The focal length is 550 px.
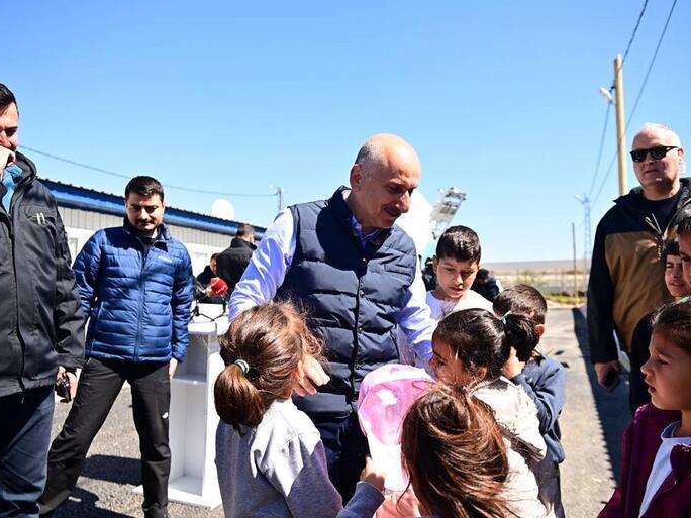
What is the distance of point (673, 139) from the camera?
2872 mm

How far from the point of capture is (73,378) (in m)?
2.69

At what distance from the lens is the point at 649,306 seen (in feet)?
9.50

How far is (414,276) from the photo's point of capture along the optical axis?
245cm

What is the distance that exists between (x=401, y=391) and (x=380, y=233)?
0.83 metres

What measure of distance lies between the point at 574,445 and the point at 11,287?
528 cm

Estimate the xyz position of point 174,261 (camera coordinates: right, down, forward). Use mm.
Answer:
(-1144, 14, 3700)

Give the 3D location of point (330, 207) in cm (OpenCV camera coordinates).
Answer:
(-6, -21, 229)

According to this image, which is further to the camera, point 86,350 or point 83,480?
point 83,480

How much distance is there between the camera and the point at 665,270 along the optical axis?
9.21 ft

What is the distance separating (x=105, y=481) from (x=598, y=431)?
502 cm

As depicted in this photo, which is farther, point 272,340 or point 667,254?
point 667,254

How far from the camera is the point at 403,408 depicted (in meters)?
1.63

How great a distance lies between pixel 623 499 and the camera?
5.70ft

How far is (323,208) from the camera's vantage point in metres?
2.28

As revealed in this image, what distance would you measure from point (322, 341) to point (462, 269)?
1.34m

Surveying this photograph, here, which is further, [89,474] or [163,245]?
[89,474]

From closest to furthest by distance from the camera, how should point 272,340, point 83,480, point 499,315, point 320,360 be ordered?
point 272,340 → point 320,360 → point 499,315 → point 83,480

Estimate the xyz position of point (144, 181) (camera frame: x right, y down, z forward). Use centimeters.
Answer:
(-129, -50, 358)

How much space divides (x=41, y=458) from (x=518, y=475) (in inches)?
79.6

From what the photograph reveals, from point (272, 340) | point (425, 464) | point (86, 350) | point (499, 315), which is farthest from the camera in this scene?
point (86, 350)

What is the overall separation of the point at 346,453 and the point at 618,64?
13.2 metres

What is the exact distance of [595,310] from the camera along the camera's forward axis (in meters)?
3.14
